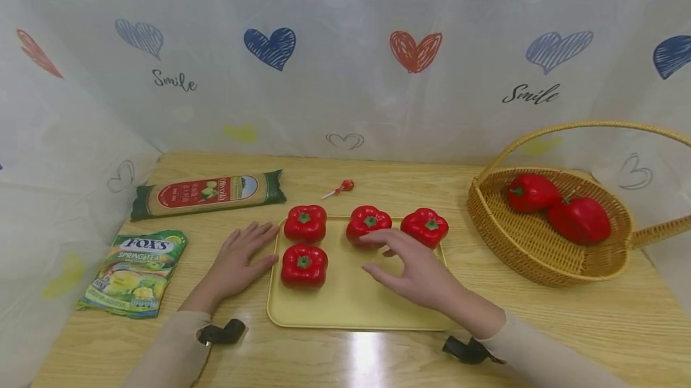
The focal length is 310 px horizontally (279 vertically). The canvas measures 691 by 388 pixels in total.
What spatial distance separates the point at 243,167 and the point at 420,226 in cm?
40.6

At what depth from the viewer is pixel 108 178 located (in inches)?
20.83

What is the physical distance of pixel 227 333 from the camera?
0.462 m

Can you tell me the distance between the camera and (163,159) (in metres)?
0.693

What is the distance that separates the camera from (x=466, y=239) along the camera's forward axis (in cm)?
63.1

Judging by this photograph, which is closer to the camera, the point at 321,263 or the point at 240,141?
the point at 321,263

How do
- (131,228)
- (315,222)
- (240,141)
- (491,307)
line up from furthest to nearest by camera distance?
(240,141) → (131,228) → (315,222) → (491,307)

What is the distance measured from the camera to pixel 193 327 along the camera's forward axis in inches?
16.36

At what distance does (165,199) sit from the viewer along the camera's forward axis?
0.596 meters

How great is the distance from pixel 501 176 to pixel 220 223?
1.861 feet

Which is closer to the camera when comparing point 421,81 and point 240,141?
point 421,81

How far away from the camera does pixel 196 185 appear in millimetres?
624

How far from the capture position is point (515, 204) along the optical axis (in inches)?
25.34

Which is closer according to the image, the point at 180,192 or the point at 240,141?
the point at 180,192

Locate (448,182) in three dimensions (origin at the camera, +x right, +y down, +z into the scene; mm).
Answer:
(227, -30, 714)

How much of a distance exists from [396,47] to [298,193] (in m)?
0.365

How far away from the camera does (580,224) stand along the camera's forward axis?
603 mm

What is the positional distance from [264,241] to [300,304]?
134 mm

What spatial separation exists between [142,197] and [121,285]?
0.657 ft

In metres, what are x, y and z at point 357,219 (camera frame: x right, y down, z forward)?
(0.019, 0.048, 0.538)

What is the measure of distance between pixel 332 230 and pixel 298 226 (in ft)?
0.378

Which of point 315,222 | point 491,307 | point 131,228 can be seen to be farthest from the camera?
point 131,228

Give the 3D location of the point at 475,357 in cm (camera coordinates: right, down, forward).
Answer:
(16.9, 23.7, 43.6)
